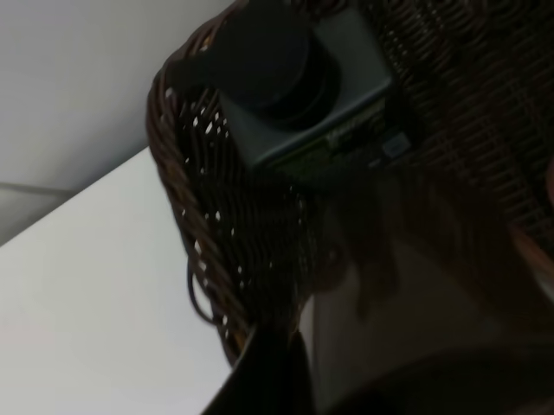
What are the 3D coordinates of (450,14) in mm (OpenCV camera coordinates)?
(79, -87, 242)

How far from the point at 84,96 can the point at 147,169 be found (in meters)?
0.064

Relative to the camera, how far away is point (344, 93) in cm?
17.8

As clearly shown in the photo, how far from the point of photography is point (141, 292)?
1.134ft

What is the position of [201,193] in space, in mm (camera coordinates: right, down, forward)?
(-32, -5, 222)

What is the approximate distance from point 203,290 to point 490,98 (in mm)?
166

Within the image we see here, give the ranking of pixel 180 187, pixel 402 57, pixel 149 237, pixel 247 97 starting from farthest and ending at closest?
pixel 149 237
pixel 402 57
pixel 180 187
pixel 247 97

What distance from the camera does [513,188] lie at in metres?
0.254

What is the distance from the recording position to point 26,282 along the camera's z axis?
1.252 feet

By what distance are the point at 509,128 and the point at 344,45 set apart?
118mm

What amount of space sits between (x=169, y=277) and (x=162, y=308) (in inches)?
0.79

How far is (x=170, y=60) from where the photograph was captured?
0.228 metres

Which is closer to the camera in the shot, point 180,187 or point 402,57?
point 180,187

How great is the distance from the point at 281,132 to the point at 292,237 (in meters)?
0.093

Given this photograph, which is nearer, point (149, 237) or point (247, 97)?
point (247, 97)

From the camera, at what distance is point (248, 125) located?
189mm

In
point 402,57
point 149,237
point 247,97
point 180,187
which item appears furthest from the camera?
point 149,237

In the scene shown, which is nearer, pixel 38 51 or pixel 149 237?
pixel 38 51

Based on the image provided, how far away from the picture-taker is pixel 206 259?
0.212 m

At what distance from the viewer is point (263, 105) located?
15.3cm

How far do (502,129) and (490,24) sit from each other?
0.050 meters

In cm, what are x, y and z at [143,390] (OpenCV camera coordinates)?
(-8.5, 11.9, 34.0)

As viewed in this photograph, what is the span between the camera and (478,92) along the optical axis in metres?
0.261
